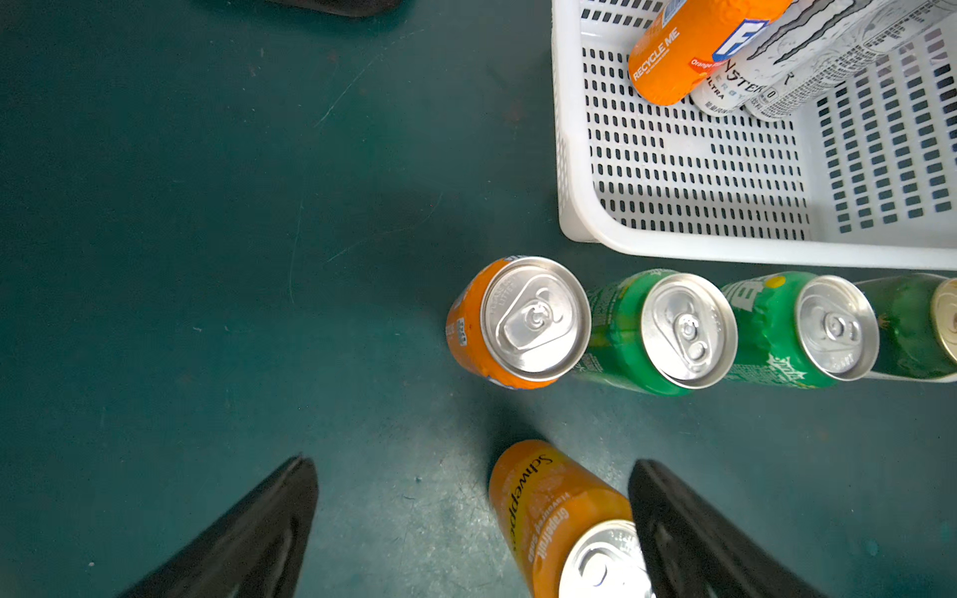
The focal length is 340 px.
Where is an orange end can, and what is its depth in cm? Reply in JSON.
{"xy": [520, 314], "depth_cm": 15.3}
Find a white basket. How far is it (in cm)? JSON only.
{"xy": [832, 188], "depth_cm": 32.0}
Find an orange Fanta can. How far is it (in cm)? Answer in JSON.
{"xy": [699, 32], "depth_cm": 24.7}
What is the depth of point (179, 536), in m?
0.214
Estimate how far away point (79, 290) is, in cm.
22.5
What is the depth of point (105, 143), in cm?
24.2
